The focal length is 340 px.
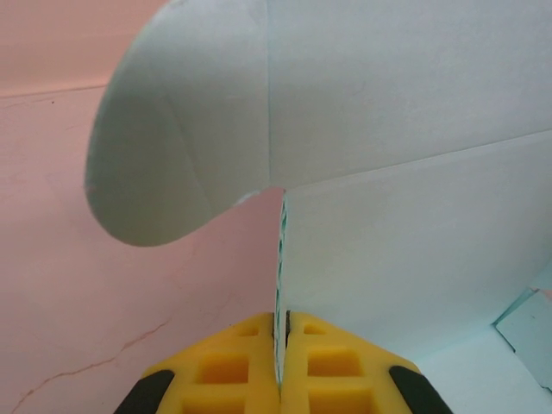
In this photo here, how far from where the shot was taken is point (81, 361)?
0.174 m

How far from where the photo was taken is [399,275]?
4.63 inches

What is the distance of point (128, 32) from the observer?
1.176 ft

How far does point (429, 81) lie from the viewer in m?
0.068

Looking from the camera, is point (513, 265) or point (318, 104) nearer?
point (318, 104)

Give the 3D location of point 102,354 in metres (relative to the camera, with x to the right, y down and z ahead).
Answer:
(-0.092, 0.078, 0.177)

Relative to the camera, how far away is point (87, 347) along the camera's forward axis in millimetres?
179

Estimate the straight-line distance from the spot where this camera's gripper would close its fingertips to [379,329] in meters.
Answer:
0.063

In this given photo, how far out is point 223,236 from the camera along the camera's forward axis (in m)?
0.234

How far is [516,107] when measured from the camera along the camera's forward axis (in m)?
0.082

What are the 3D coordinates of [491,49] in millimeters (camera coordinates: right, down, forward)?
(44, -32, 69)

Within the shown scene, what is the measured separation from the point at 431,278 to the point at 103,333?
0.169 meters

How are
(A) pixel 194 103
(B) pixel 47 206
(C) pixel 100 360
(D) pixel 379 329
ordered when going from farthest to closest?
(B) pixel 47 206, (C) pixel 100 360, (D) pixel 379 329, (A) pixel 194 103

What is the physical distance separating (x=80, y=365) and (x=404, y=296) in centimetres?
16.3

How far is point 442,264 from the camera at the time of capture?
0.409 feet

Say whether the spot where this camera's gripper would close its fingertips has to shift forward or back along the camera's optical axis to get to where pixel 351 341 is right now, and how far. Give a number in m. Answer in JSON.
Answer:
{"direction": "back", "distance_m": 0.020}

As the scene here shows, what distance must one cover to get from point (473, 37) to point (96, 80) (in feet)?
1.328

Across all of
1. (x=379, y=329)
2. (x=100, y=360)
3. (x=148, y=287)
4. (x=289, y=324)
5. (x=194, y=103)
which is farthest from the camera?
(x=148, y=287)

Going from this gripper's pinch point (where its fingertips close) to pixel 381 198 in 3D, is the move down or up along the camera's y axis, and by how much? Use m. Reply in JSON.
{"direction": "up", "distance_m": 0.037}

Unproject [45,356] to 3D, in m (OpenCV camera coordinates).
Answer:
(-0.120, 0.078, 0.174)

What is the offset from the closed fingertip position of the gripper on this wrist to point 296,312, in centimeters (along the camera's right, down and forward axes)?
(0.4, -0.3, 0.7)

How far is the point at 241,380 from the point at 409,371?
0.032 meters

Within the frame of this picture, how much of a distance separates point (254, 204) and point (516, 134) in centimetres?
18.6

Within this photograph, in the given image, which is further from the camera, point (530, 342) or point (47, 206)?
point (47, 206)

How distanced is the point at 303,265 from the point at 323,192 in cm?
2.4

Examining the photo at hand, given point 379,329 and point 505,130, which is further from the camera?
point 379,329

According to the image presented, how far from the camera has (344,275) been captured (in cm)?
10.4
